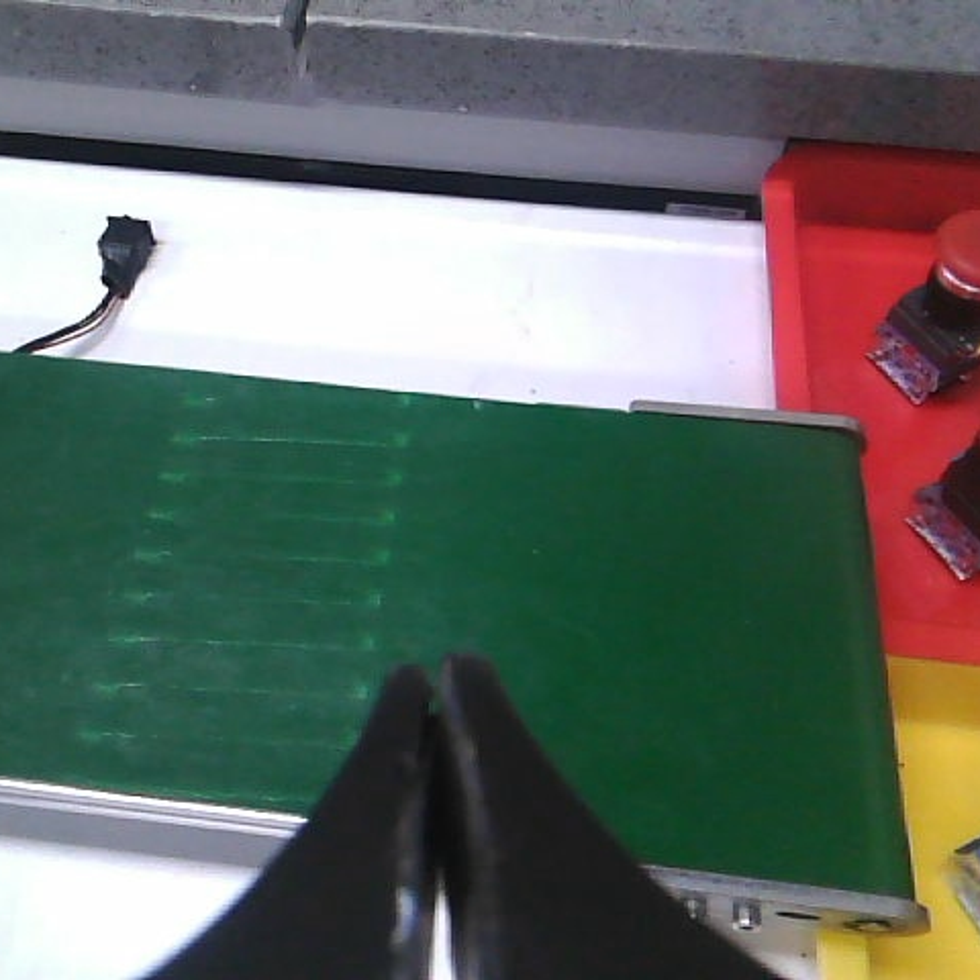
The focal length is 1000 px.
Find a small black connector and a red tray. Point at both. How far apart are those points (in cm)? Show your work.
Small black connector: pixel (129, 243), depth ≈ 47.1 cm
Red tray: pixel (854, 213), depth ≈ 46.9 cm
Difference in the image plane ≈ 33.7 cm
Depth difference = 47.1 - 46.9 = 0.2 cm
Straight-line distance = sqrt(difference in the image plane^2 + depth difference^2) = sqrt(33.7^2 + 0.2^2) = 33.7 cm
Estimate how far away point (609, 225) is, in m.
0.488
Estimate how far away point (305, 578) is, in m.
0.311
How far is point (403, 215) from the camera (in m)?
0.495
